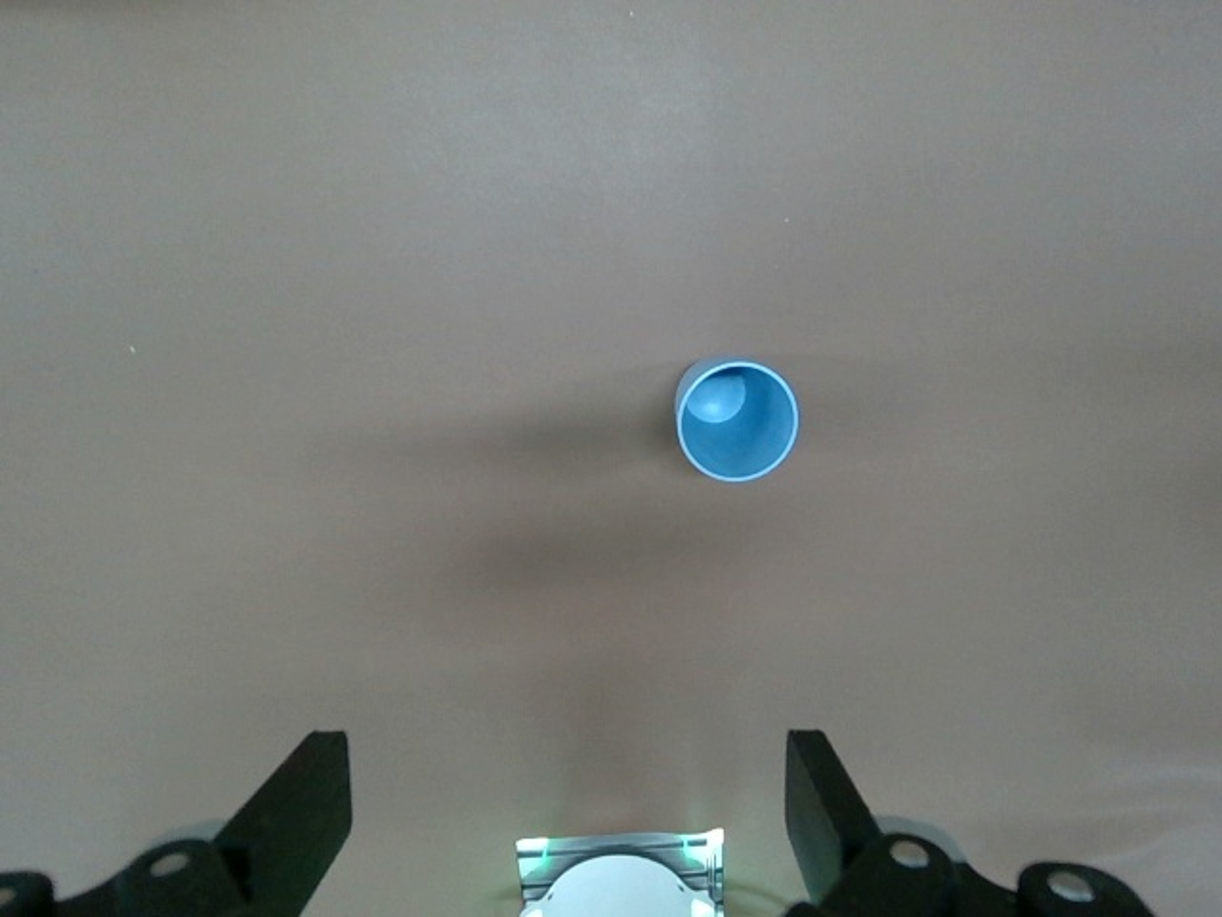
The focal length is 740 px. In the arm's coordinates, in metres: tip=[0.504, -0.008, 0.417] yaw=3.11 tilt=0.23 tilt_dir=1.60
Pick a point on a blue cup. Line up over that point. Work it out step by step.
Blue cup: pixel (736, 409)
Spot straight below the gripper: (594, 377)
Error right in the picture ≈ 0.107 m
Error up in the picture ≈ -0.026 m
Picture right, in the arm's axes = (cos(yaw), sin(yaw)) = (cos(3.11), sin(3.11)) = (-1.000, 0.032)
Picture up, in the arm's axes = (-sin(yaw), cos(yaw)) = (-0.032, -1.000)
Move = error right · picture right + error up · picture up = 0.107 · (-1.000, 0.032) + (-0.026) · (-0.032, -1.000) = (-0.106, 0.029) m
New position = tip + move = (0.504, -0.008) + (-0.106, 0.029) = (0.398, 0.021) m
Length of the move = √((-0.106)² + 0.029²) = 0.110 m
Lined up to begin with (within 0.02 m)? 0.110 ≥ 0.02, so no
